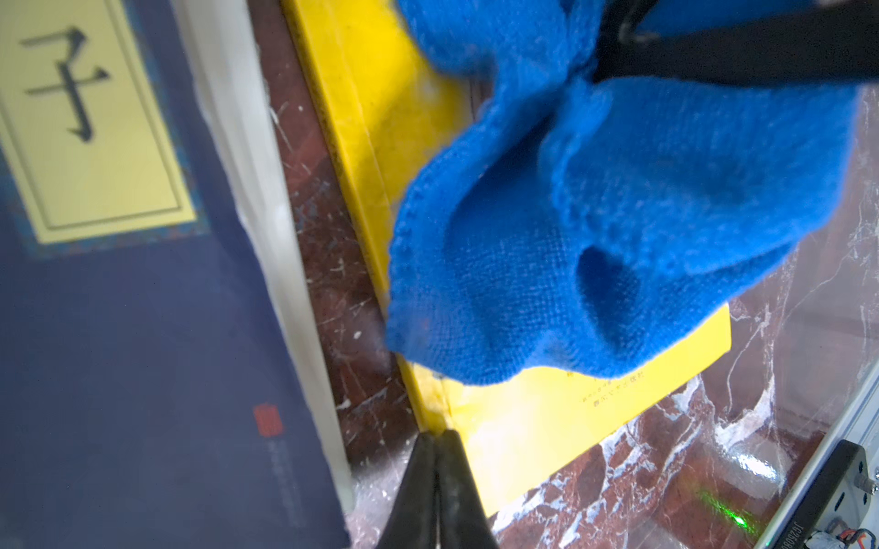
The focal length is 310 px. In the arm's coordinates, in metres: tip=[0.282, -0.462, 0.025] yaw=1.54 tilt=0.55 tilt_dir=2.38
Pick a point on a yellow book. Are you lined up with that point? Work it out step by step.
Yellow book: pixel (395, 111)
Where the gripper would land: (435, 442)
Offset right in the image ≈ -0.013 m
Offset up in the image ≈ 0.092 m
Image right, in the arm's axes = (cos(yaw), sin(yaw)) = (cos(1.54), sin(1.54)) = (0.031, 1.000)
Image up, in the arm's axes = (-sin(yaw), cos(yaw)) = (-1.000, 0.031)
Move = offset right × image right + offset up × image up = -0.013 × (0.031, 1.000) + 0.092 × (-1.000, 0.031) = (-0.092, -0.010) m
New position = tip + move = (0.282, -0.462) + (-0.092, -0.010) = (0.190, -0.472) m
Length of the move = √((-0.092)² + (-0.010)²) = 0.093 m
Lined up (within 0.02 m)? 0.093 ≥ 0.02, so no
